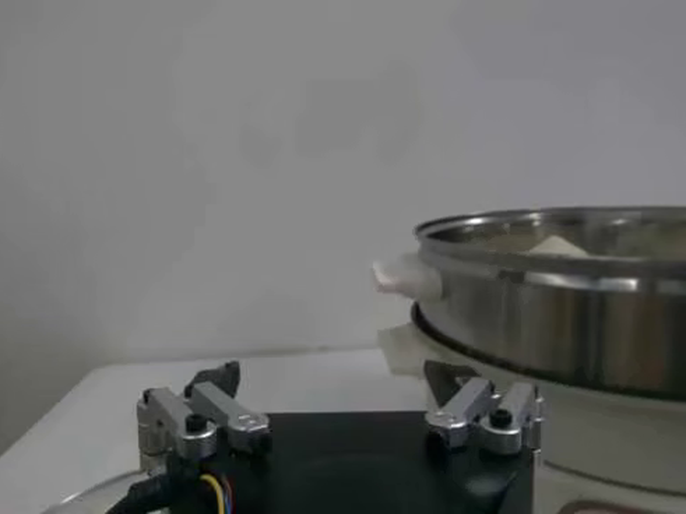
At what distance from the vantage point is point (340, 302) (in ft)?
2.32

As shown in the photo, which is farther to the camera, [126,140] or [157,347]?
[157,347]

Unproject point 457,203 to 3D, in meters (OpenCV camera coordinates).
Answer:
(0.167, -0.079, 0.693)

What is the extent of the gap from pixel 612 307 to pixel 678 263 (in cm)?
3.4

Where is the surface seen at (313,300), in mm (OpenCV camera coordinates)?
(-46, 67, 701)

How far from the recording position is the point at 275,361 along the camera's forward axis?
2.228ft

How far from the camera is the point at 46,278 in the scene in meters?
0.65

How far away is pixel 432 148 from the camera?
2.205ft

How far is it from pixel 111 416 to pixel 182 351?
17.9 centimetres

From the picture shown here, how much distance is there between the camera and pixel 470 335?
0.29 metres

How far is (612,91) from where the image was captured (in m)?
0.68

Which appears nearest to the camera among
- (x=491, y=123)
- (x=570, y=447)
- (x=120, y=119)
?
(x=570, y=447)

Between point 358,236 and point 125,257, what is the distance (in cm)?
34.7

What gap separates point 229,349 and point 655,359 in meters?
0.58

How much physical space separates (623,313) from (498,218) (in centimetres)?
23.6

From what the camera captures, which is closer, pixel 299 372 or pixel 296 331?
pixel 299 372

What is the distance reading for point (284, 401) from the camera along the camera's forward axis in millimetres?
561

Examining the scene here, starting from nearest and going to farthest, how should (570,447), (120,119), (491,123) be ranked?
(570,447) < (120,119) < (491,123)

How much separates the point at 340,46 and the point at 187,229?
0.33m

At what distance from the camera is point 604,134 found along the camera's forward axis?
2.279 ft

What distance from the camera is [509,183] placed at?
2.281ft

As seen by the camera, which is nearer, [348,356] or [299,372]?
[299,372]

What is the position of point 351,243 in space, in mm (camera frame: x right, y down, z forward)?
(11, -20, 689)
